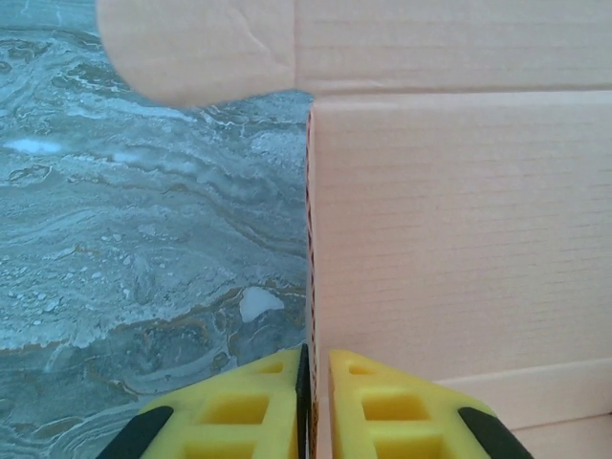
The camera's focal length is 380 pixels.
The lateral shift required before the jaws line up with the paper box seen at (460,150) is 35 mm right.
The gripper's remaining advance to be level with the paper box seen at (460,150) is 22 mm.
